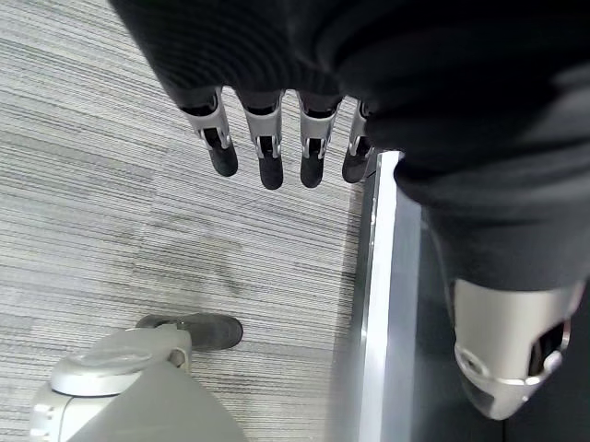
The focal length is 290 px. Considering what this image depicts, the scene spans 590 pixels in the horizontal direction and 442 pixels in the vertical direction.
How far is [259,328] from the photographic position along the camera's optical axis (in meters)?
0.556

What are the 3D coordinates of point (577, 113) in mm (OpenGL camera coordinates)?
(41, 18, -42)

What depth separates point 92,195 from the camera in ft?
1.616

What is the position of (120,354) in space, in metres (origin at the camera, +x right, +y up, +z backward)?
(-0.145, -0.094, -0.232)

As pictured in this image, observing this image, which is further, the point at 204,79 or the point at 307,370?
the point at 307,370

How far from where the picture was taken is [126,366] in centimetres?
21.7

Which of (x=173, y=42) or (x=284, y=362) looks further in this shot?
(x=284, y=362)

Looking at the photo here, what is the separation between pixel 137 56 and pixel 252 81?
0.629 m

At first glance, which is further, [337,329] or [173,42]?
[337,329]

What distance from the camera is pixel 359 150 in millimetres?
157

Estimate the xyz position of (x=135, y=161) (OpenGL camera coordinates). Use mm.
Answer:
(-298, 137, -520)

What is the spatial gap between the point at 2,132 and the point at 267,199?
44.2 centimetres

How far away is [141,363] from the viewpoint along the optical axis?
0.752 feet

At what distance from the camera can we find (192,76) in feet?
0.241

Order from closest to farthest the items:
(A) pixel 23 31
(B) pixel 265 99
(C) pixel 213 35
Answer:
(C) pixel 213 35, (B) pixel 265 99, (A) pixel 23 31

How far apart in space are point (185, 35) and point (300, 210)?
0.550 meters

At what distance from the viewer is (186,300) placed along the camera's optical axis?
51.9cm

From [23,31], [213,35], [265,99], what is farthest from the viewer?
[23,31]

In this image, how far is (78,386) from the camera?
0.636ft

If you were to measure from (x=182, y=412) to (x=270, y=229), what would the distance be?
43.9cm

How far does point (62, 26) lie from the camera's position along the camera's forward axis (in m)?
0.503

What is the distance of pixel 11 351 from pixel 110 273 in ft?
0.562
